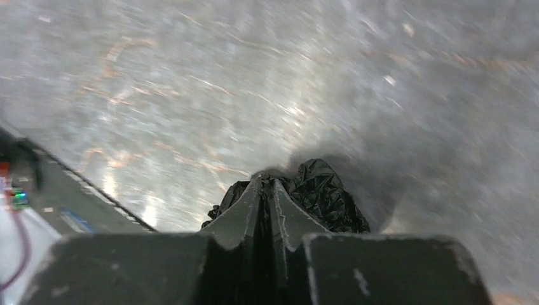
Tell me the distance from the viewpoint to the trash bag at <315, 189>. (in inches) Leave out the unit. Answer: 6.1
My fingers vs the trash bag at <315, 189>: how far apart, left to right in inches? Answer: 1.1 to the right
